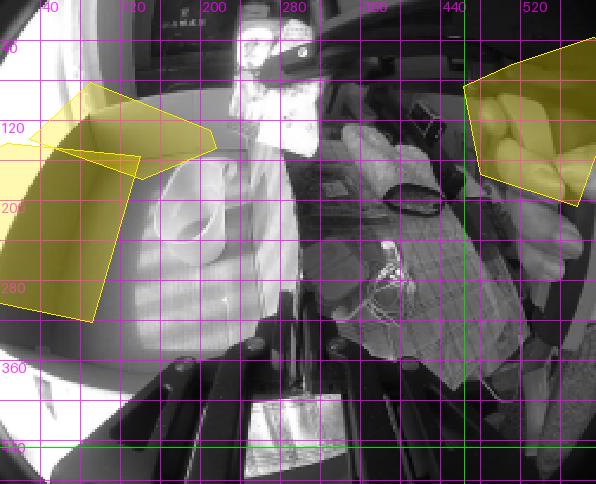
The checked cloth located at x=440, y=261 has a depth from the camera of 26 cm.
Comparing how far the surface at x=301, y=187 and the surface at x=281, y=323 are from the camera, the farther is the surface at x=301, y=187.
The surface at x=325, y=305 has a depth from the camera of 19 cm.
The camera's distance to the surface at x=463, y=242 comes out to 30 cm.
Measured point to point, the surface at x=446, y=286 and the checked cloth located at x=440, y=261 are 4 cm apart.
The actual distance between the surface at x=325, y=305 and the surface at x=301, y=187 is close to 14 cm.
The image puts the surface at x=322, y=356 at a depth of 7 cm.
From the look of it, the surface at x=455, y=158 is 81 cm from the camera.
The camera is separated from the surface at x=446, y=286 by 24 cm.
